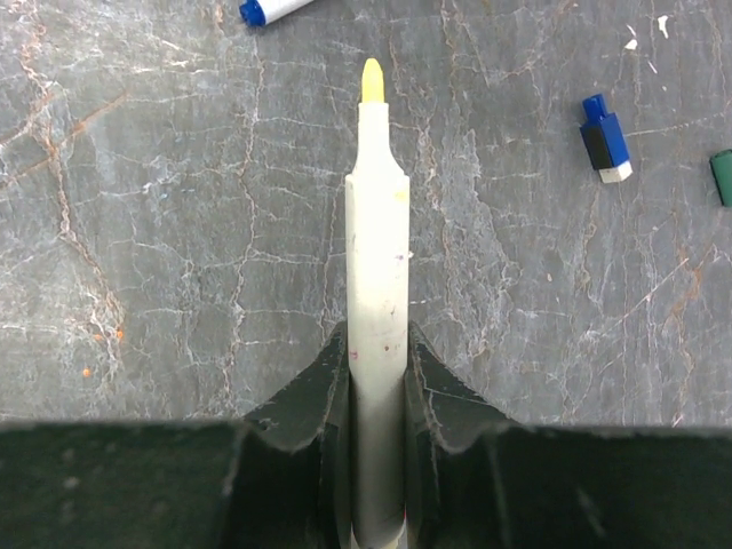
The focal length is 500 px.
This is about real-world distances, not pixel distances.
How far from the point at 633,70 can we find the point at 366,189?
0.706 feet

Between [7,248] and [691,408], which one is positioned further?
[691,408]

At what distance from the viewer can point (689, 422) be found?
273 mm

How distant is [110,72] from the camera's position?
0.516 ft

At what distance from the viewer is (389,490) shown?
10.3 cm

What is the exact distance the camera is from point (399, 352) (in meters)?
0.100

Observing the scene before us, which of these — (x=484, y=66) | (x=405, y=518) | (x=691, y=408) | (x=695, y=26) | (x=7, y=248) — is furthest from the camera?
(x=691, y=408)

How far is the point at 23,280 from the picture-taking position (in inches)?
6.04

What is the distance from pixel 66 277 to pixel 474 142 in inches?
6.23

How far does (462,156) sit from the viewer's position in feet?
0.674

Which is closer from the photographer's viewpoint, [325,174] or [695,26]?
[325,174]

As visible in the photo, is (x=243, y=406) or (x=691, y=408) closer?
(x=243, y=406)

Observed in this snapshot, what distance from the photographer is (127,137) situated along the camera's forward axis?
0.160 m

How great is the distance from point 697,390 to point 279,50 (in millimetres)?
281

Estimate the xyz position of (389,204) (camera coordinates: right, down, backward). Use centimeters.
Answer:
(0.4, -1.3, -9.0)

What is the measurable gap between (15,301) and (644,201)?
27.0 centimetres

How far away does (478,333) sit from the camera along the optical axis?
0.215 m

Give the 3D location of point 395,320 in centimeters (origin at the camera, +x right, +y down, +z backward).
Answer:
(0.6, 0.9, -9.7)

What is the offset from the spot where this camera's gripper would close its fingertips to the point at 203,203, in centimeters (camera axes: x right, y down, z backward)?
(-6.0, -4.2, -2.1)

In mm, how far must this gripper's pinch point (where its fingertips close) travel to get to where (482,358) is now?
85

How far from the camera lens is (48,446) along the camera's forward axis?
3.4 centimetres

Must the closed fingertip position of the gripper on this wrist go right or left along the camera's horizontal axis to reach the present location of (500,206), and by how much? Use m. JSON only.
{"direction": "right", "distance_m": 0.055}

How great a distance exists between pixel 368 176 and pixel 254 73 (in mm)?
106

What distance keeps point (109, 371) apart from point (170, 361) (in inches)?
0.74

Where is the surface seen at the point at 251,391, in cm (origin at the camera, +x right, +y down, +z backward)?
(-4.1, 4.3, -18.1)

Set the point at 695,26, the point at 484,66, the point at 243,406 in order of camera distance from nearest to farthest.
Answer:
the point at 243,406 < the point at 484,66 < the point at 695,26

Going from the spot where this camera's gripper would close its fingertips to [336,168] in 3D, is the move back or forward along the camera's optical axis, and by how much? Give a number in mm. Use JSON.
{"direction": "forward", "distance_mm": 37}
